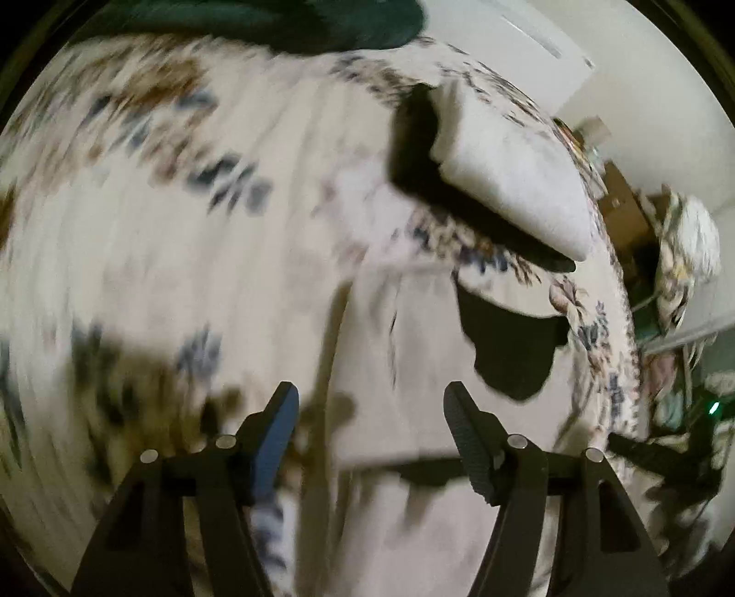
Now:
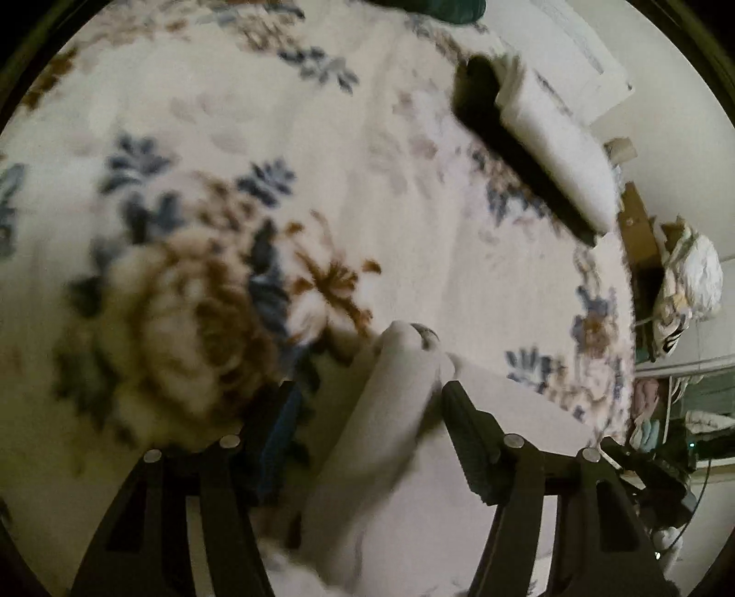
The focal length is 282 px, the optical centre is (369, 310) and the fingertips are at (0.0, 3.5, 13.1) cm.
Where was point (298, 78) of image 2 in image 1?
[209, 209]
